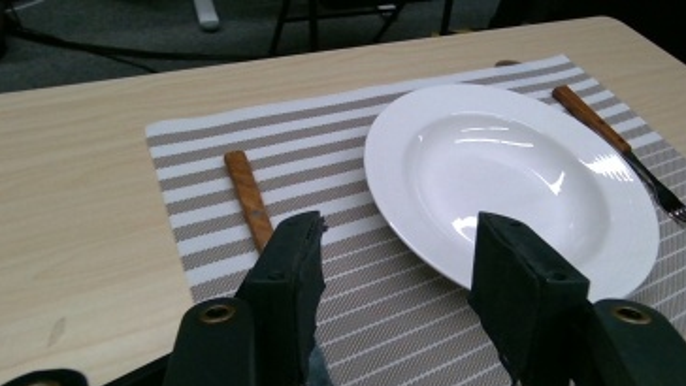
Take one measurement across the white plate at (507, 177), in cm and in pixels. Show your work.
Physical size ≈ 20.9 cm
Edges: (365, 176), (653, 202)
Size in the image = √((653 - 365)² + (202 - 176)²) = 289 px
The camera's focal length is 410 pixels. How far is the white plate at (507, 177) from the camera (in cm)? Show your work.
Distance from the camera = focal length × physical size / size in the image = 410 × 20.9 / 289 = 29.7 cm
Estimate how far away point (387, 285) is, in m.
0.262
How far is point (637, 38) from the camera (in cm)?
53.4
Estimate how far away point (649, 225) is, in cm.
27.8
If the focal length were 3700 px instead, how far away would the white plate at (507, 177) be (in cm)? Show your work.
Distance from the camera = focal length × physical size / size in the image = 3700 × 20.9 / 289 = 267.6 cm
